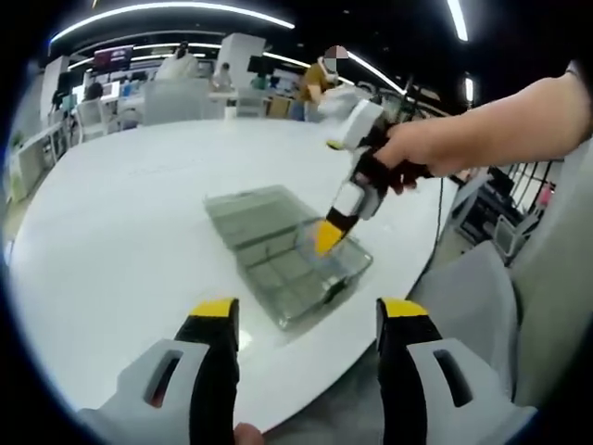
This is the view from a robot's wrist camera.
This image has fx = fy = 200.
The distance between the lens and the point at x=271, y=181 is 48.6 centimetres.
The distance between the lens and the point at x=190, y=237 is 27.7 centimetres.
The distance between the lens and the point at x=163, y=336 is 14.6 centimetres.
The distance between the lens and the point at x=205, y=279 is 22.9 centimetres.
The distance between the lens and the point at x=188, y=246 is 26.3 centimetres.
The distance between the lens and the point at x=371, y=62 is 348.0 centimetres.
